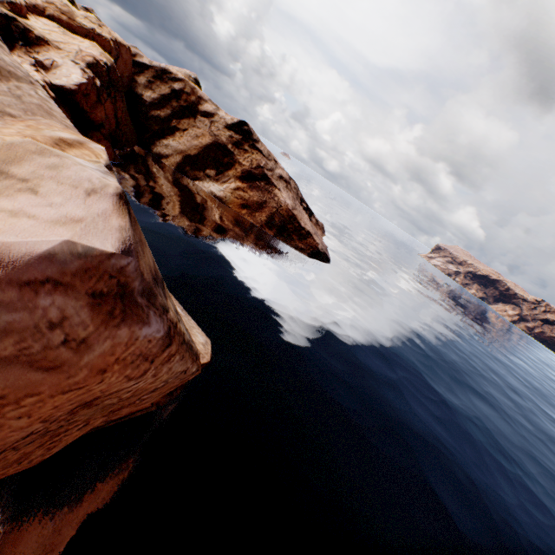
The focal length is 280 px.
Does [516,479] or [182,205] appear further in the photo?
[182,205]

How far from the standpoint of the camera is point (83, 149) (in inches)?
286

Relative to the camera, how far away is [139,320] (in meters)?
4.67

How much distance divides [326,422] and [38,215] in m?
14.8

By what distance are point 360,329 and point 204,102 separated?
3484 centimetres

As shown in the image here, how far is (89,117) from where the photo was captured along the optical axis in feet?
79.9

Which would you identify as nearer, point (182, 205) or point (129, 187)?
point (129, 187)

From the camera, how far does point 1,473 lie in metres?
5.07

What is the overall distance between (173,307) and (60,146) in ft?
16.1

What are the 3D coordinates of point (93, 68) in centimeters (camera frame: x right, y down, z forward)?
(-1608, -1820, 2422)

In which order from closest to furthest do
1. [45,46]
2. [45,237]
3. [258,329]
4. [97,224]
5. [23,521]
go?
[45,237], [97,224], [23,521], [258,329], [45,46]

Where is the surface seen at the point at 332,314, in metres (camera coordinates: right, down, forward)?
(5.18, 3.47, 26.11)

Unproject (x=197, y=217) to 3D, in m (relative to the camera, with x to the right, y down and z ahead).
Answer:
(-7.94, -5.97, 27.48)

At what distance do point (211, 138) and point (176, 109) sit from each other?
20.5 feet

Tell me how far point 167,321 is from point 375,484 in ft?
43.8

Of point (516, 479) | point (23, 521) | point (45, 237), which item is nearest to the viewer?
point (45, 237)

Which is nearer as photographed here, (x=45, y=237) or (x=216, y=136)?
(x=45, y=237)

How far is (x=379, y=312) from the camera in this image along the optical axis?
34219 millimetres

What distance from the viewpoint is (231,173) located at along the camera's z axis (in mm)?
36281

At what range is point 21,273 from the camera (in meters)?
3.37

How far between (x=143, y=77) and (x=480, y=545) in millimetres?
52803

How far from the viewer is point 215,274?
2048 centimetres

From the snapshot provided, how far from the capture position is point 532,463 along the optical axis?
77.0 feet
